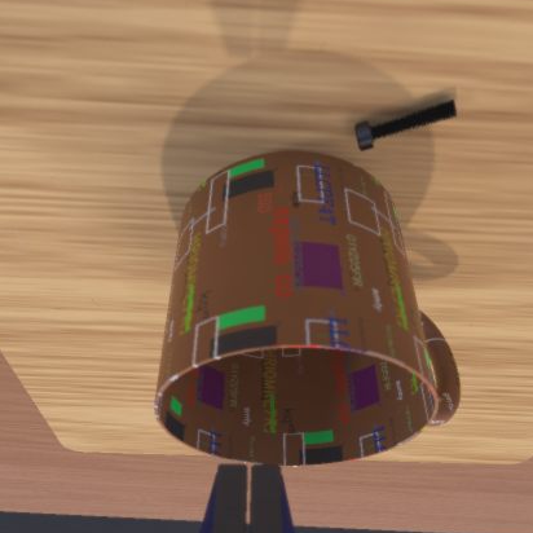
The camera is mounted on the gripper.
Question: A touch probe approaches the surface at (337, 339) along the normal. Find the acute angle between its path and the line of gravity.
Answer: Approx. 89°.

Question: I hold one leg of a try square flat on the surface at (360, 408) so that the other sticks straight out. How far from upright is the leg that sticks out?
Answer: Approx. 90°.

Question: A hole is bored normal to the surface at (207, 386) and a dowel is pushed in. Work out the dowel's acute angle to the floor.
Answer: Approx. 0°.

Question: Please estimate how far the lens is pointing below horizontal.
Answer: Approx. 41°.

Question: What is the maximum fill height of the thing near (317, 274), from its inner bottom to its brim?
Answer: Approx. 8.0 cm.

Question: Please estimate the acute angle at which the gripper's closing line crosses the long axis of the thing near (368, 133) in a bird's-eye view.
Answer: Approx. 23°.

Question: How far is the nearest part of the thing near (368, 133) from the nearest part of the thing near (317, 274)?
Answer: Approx. 1.0 cm.

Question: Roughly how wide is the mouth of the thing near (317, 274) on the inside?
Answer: Approx. 9.1 cm.

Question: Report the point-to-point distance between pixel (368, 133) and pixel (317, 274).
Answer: Approx. 5.4 cm.

